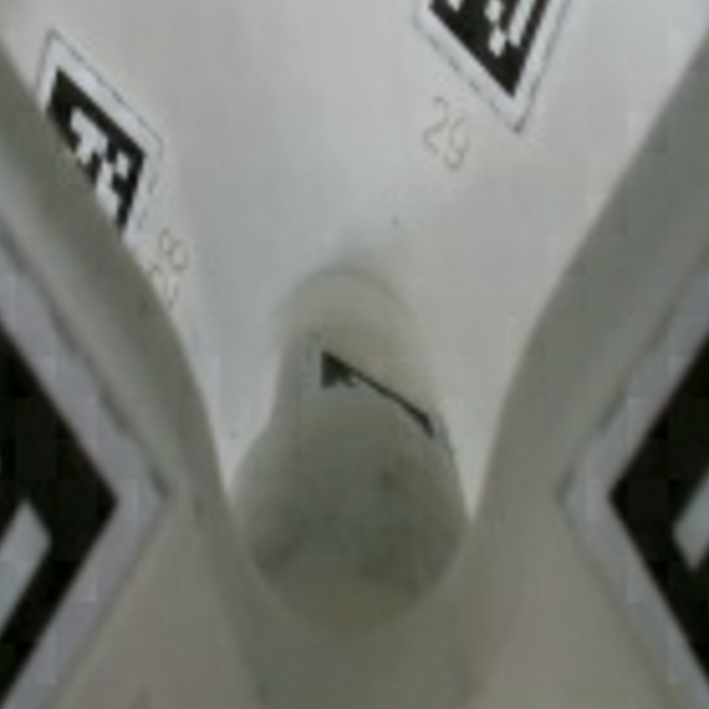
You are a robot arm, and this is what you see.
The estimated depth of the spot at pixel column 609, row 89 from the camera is 165 millimetres.
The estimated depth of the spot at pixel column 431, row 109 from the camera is 166 millimetres.
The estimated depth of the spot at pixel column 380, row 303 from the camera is 165 millimetres.
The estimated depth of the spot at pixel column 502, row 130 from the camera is 167 millimetres.
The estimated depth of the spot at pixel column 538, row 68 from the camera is 165 millimetres.
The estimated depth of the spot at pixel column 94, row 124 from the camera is 164 millimetres.
